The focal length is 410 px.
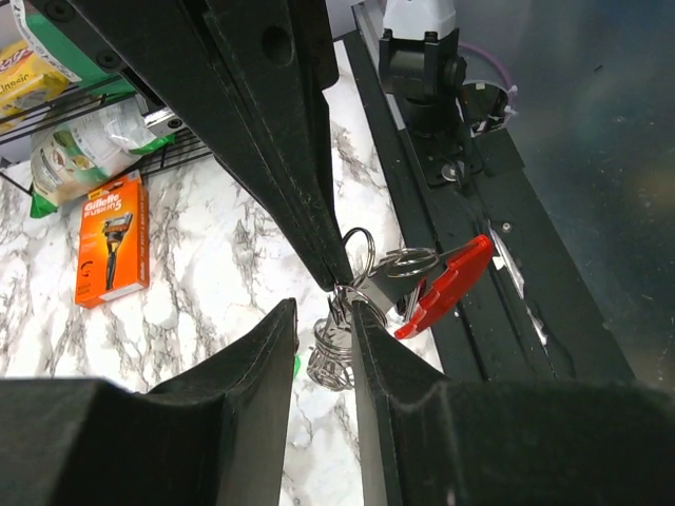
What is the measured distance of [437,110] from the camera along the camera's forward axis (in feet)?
1.62

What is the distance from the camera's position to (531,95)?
533 millimetres

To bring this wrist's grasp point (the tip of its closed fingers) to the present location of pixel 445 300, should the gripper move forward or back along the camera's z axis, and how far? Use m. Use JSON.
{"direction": "forward", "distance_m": 0.044}

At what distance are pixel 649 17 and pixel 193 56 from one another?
2.204 feet

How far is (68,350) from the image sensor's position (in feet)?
1.82

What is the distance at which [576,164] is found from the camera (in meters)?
0.47

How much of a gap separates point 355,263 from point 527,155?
0.24 meters

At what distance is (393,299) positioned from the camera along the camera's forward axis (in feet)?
0.53

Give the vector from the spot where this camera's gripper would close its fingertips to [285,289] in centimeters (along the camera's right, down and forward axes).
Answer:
(-6.1, 2.0, 35.8)

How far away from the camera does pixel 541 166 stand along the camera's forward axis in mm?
485

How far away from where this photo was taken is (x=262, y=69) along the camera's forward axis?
0.10 metres

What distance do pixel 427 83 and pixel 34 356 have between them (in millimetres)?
623

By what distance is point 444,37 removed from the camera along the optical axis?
406 mm

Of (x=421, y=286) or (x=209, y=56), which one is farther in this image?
(x=421, y=286)

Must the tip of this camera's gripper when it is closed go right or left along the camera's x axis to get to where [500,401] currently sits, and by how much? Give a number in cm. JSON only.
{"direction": "right", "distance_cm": 1.9}

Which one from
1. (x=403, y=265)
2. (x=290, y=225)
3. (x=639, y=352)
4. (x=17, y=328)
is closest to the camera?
(x=290, y=225)

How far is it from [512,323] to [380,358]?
37.1 centimetres

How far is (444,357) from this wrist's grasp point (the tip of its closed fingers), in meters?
0.31

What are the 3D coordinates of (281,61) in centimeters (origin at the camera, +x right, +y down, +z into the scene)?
(-1.5, -5.0, 10.5)

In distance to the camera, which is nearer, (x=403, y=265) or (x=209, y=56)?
(x=209, y=56)

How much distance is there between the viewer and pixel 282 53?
0.347 feet

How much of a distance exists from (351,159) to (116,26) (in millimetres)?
488

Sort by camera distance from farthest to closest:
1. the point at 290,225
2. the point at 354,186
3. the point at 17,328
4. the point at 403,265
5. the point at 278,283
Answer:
1. the point at 17,328
2. the point at 354,186
3. the point at 278,283
4. the point at 403,265
5. the point at 290,225

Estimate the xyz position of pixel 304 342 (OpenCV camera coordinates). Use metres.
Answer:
(-0.041, 0.096, 0.471)

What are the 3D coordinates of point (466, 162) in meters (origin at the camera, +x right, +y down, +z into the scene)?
(0.152, -0.115, 0.497)

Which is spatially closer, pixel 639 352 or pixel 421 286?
pixel 421 286

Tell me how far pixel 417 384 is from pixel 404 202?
1.504 feet
